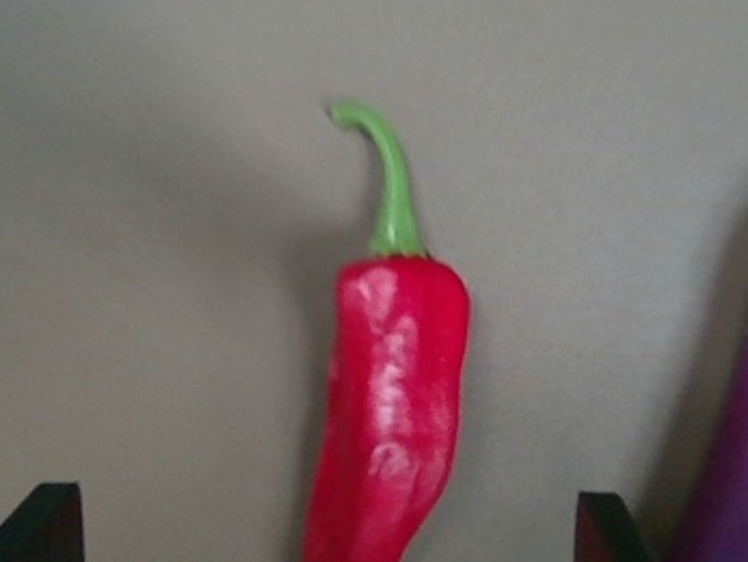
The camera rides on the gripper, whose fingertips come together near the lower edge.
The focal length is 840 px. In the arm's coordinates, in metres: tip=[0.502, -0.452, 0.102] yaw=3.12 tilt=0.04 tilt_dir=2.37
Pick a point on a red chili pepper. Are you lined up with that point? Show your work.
Red chili pepper: pixel (403, 301)
Spot straight below the gripper: (339, 416)
Error right in the picture ≈ 0.018 m
Error up in the picture ≈ 0.032 m
Picture right, in the arm's axes = (cos(yaw), sin(yaw)) = (cos(3.12), sin(3.12)) = (-1.000, 0.022)
Picture up, in the arm's axes = (-sin(yaw), cos(yaw)) = (-0.022, -1.000)
Move = error right × picture right + error up × picture up = 0.018 × (-1.000, 0.022) + 0.032 × (-0.022, -1.000) = (-0.019, -0.032) m
Goal = tip + move = (0.502, -0.452) + (-0.019, -0.032) = (0.483, -0.484) m
Distance to move = √((-0.019)² + (-0.032)²) = 0.037 m
Lined up (within 0.02 m)? 0.037 ≥ 0.02, so no
